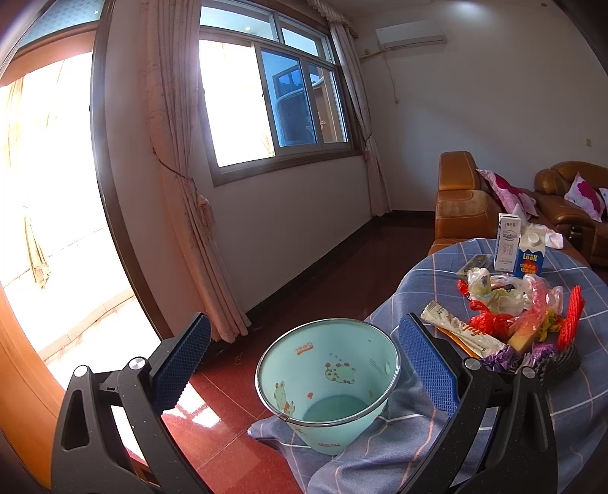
Query: Of the surface at (311, 283) and the surface at (263, 431), which has the smaller depth?
Result: surface at (263, 431)
Query: Measure how far the surface at (263, 431) and the surface at (295, 132) are from each other. (in cm)
Result: 188
Query: What's the depth of the surface at (295, 132) in this frame? (in cm)
Result: 171
Query: Distance of the surface at (365, 203) from the lens? (in cm)
Result: 256
Query: distance camera the surface at (440, 121)
(in cm)
Result: 201
Query: What depth does the camera see the surface at (406, 218) at? (in cm)
Result: 271
Query: Depth of the surface at (260, 373) from the viewer? (in cm)
Result: 33
